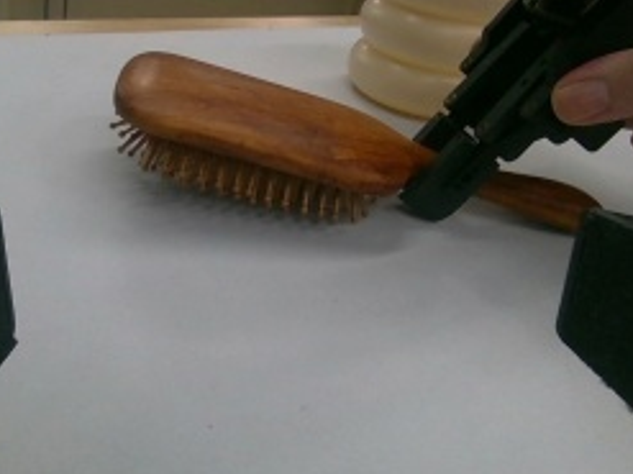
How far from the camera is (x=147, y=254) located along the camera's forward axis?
0.209 metres

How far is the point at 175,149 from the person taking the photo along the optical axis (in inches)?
8.60

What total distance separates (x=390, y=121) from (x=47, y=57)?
9.17 inches

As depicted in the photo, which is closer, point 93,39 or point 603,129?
point 603,129

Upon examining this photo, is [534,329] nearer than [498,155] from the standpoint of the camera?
Yes

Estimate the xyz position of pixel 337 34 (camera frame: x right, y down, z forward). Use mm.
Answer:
(18, -191, 528)

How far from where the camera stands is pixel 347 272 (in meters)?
0.230

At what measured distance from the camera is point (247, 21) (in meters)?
0.570

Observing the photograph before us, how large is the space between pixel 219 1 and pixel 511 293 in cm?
161.1

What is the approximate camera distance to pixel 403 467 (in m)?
0.163

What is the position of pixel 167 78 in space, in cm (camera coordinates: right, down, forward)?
(-6.0, -6.5, 21.8)

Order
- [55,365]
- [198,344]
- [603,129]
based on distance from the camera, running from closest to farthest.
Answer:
[55,365], [198,344], [603,129]

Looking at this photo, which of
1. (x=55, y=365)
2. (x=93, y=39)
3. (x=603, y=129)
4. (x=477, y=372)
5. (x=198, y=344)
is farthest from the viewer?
(x=93, y=39)

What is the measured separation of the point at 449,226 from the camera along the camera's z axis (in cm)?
28.0

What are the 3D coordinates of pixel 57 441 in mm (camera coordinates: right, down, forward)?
(-68, 54, 139)

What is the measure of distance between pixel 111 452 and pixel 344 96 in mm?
307

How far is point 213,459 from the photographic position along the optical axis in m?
0.148

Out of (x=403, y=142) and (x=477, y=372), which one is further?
(x=403, y=142)

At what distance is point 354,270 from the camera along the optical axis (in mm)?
234

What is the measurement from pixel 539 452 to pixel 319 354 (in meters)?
0.071

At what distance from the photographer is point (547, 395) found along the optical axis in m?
0.203

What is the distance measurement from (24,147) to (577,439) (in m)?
0.253

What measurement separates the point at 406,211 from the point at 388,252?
0.130 ft
